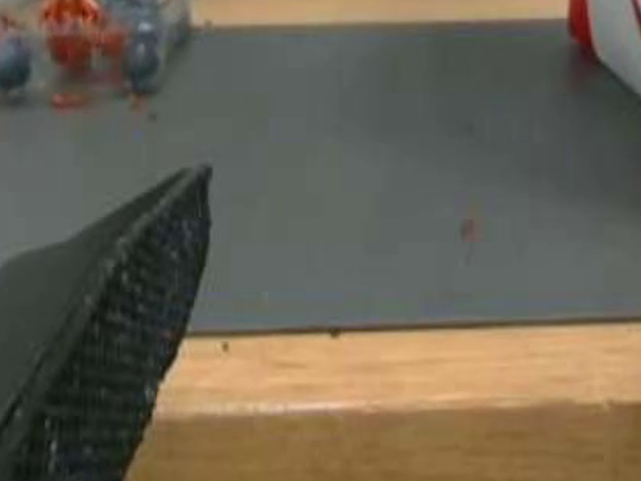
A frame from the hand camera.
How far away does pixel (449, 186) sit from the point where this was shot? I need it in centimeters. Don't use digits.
Twenty-eight centimetres

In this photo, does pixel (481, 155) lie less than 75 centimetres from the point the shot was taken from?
Yes

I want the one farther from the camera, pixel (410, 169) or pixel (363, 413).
Pixel (410, 169)

